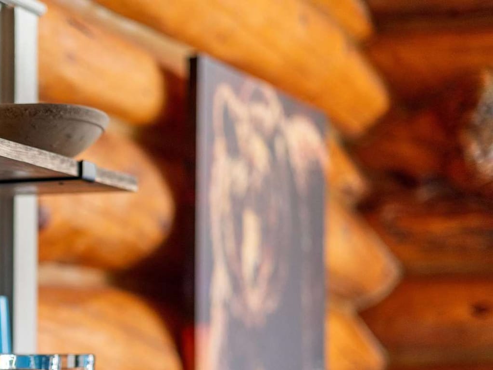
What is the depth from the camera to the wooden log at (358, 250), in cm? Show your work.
Edges: (326, 204), (394, 286)
True span across the line of sight ≈ 22.5 cm
Span in pixels = √((394 − 326)² + (286 − 204)²) = 107 px
Focal length ≈ 2090 px
Distance = focal length × true span / span in pixels = 2090 × 22.5 / 107 = 439.5 cm
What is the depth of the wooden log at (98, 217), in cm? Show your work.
Edges: (108, 131), (108, 271)
True span across the line of sight ≈ 19.8 cm
Span in pixels = 271 − 131 = 140 px
Distance = focal length × true span / span in pixels = 2090 × 19.8 / 140 = 295.6 cm
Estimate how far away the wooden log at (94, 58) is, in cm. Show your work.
Edges: (37, 50), (166, 83)
True span across the line of sight ≈ 18.6 cm
Span in pixels = √((166 − 37)² + (83 − 50)²) = 133 px
Distance = focal length × true span / span in pixels = 2090 × 18.6 / 133 = 292.3 cm
